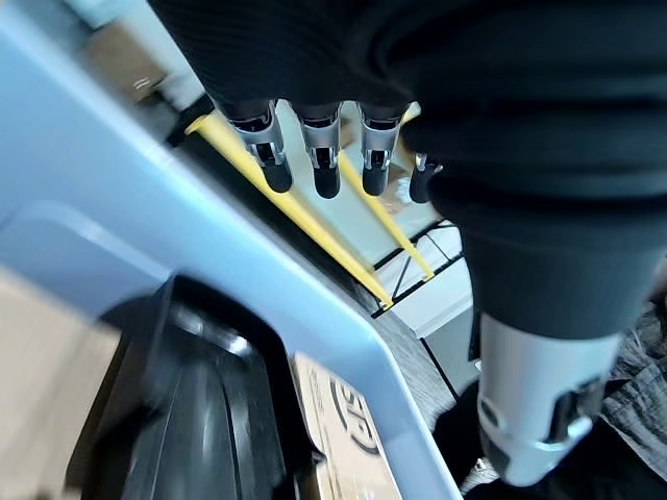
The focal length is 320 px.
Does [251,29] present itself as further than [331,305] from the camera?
No

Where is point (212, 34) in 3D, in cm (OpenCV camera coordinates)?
(-2.6, -4.8, 6.7)

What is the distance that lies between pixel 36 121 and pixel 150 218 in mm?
78

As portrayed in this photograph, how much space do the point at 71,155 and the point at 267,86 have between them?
19.2cm

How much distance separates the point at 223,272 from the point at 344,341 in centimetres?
16.7

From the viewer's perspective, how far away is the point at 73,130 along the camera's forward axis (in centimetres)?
19.4

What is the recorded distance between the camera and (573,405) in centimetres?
7.2

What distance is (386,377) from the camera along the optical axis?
38.3 centimetres

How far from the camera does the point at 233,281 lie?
0.284 meters

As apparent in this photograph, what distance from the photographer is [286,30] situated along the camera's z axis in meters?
0.061

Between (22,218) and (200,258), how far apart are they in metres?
0.107

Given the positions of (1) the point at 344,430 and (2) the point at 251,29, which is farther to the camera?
(1) the point at 344,430

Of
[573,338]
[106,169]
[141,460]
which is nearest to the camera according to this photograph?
[573,338]

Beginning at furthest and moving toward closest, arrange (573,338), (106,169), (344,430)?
(344,430) > (106,169) > (573,338)

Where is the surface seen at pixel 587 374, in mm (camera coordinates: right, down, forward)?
(51, 22, 67)

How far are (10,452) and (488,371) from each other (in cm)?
17.4

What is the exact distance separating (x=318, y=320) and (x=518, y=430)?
10.86 inches

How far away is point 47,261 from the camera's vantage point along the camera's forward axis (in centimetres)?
21.5

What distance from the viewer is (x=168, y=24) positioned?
67 mm

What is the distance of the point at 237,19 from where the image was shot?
2.45 inches

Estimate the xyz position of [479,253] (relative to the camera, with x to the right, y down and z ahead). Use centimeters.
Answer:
(2.7, -0.3, 6.4)

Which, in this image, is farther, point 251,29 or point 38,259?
point 38,259

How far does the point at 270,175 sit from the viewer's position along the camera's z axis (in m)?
0.179
